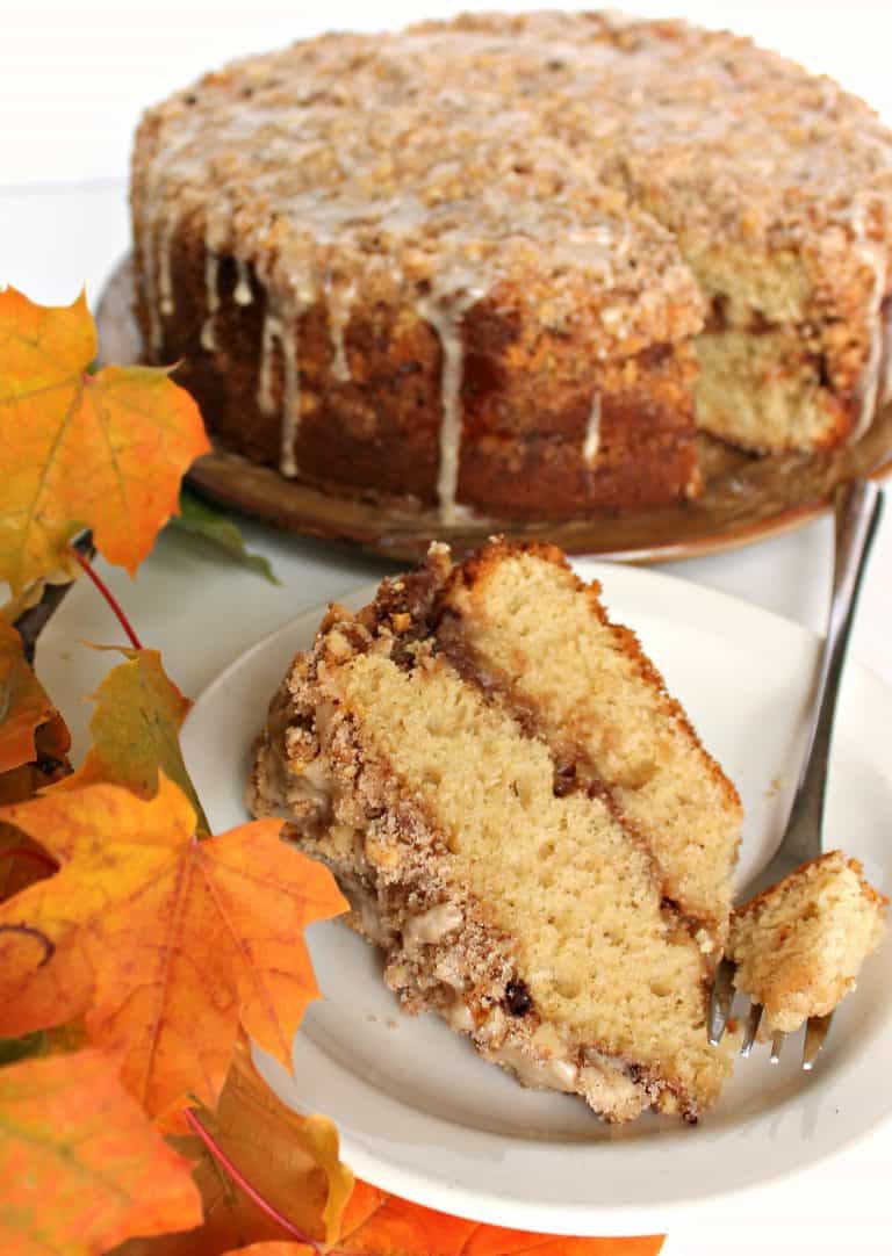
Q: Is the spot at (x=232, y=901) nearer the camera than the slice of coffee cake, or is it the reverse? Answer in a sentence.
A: That would be the spot at (x=232, y=901).
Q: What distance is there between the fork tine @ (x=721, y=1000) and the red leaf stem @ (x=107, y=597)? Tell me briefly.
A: Approximately 13.1cm.
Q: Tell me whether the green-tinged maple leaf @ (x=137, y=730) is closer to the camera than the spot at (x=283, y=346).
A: Yes
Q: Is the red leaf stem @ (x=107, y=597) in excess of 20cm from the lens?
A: Yes
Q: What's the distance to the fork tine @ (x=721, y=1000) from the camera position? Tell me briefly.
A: Maybe 37.7cm.
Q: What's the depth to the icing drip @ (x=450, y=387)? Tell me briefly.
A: 49.8cm from the camera.
